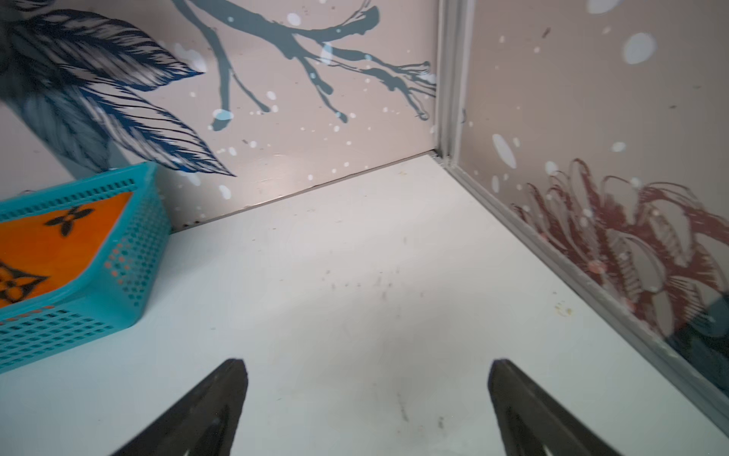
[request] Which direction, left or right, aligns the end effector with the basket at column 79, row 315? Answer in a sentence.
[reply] Pretty sure it's left.
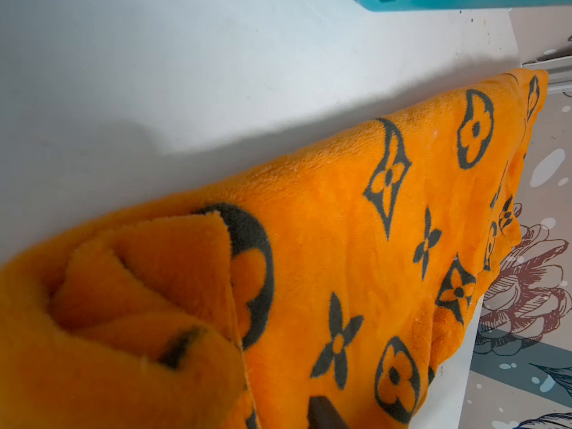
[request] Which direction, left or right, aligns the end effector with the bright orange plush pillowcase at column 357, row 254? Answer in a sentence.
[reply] Pretty sure it's right.
